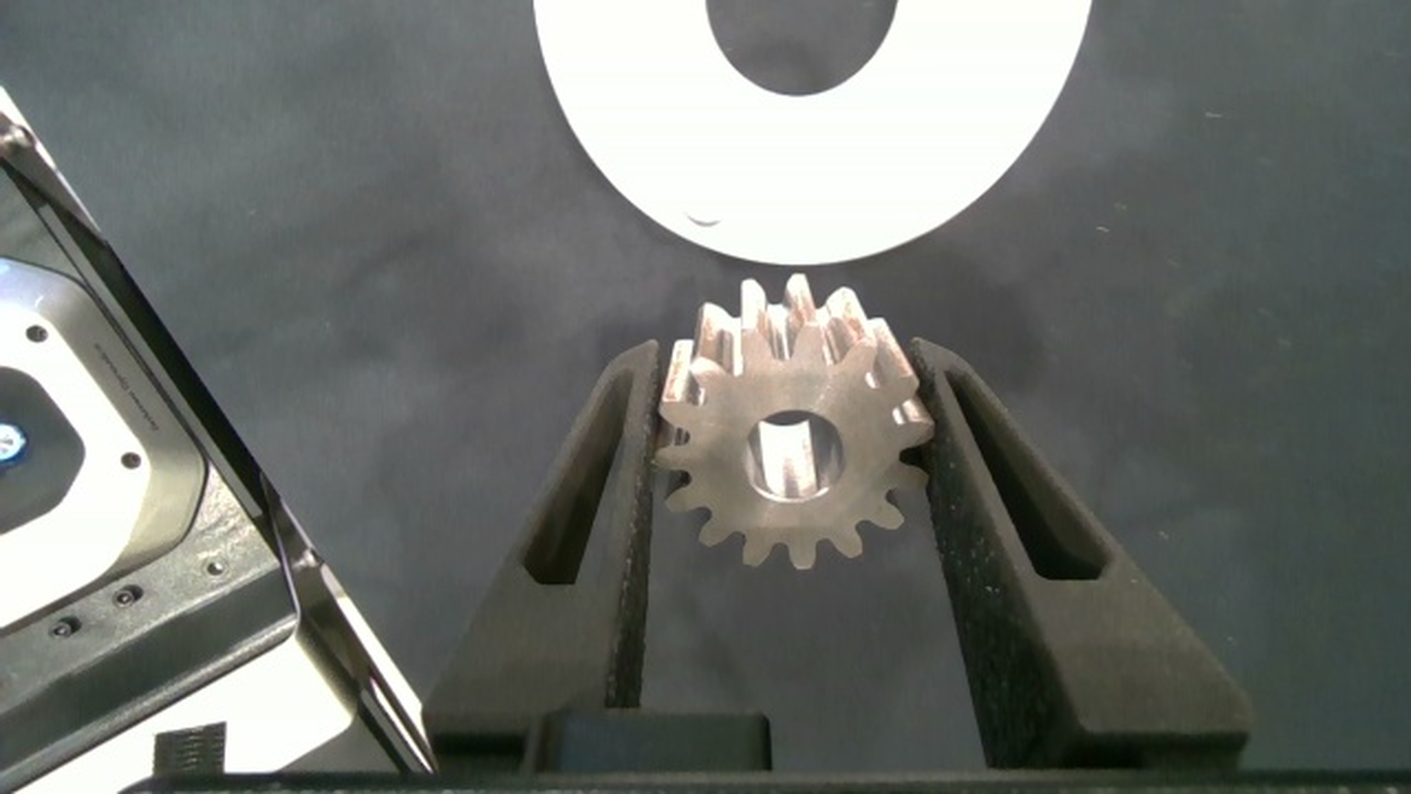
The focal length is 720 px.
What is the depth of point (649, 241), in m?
0.209
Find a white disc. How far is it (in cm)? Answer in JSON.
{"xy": [790, 179], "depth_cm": 19.1}
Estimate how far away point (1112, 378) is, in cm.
20.6
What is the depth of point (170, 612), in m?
0.327
